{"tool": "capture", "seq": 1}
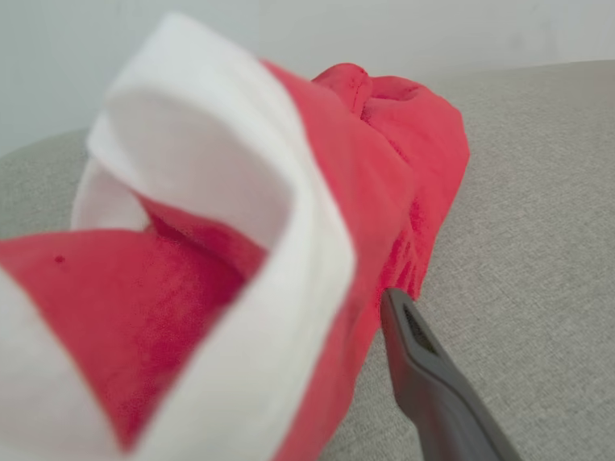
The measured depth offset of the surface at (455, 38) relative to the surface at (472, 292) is 461 mm.
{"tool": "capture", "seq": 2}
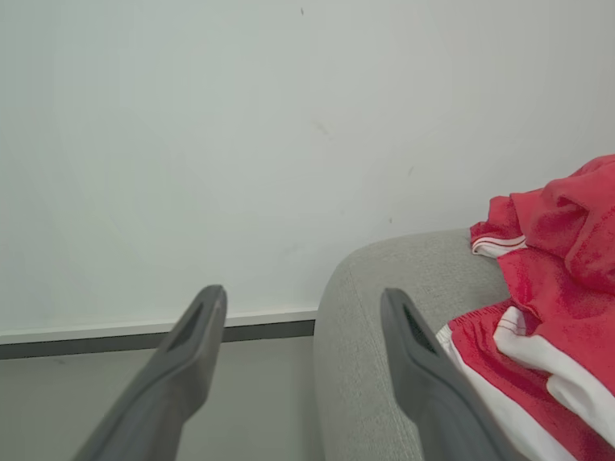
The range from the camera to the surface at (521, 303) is 255 mm.
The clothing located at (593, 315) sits 211 mm from the camera.
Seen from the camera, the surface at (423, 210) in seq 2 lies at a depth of 730 mm.
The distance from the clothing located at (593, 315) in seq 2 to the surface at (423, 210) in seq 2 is 528 mm.
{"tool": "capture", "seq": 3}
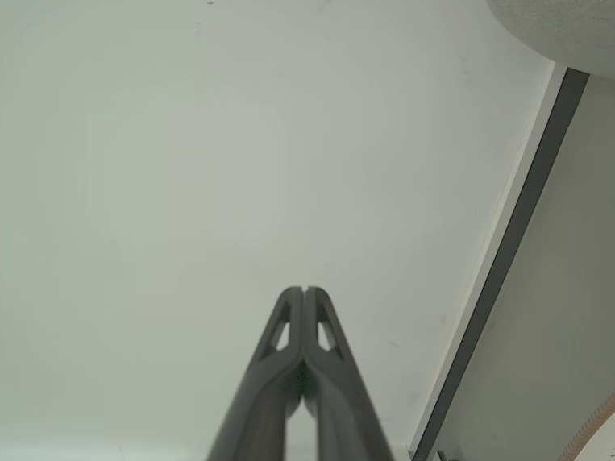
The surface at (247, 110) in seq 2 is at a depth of 640 mm.
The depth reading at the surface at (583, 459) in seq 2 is 180 mm.
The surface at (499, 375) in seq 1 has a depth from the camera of 142 mm.
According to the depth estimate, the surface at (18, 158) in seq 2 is 640 mm from the camera.
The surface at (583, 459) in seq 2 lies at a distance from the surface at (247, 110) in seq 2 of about 597 mm.
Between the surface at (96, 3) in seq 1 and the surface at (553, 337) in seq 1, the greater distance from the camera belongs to the surface at (96, 3) in seq 1.
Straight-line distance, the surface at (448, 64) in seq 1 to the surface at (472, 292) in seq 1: 587 mm.
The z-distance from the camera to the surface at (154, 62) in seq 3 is 599 mm.
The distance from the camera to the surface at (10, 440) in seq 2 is 606 mm.
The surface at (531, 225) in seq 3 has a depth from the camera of 745 mm.
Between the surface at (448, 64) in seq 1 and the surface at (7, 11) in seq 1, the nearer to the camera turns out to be the surface at (7, 11) in seq 1.
